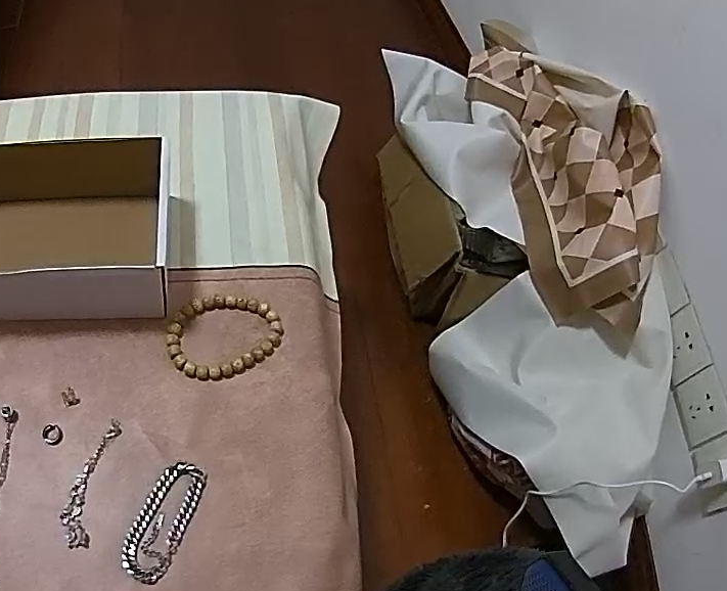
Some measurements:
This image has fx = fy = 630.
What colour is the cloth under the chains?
Dusty pink.
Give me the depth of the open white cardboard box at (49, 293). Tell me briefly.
39 cm from the camera.
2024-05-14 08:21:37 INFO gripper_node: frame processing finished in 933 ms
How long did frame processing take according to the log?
933 ms
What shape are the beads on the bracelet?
Round.
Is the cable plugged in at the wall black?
No, it's white.
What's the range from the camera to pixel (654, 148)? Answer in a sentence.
I'd estimate 80 cm.
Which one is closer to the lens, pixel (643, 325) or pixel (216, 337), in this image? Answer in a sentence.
It's pixel (216, 337).
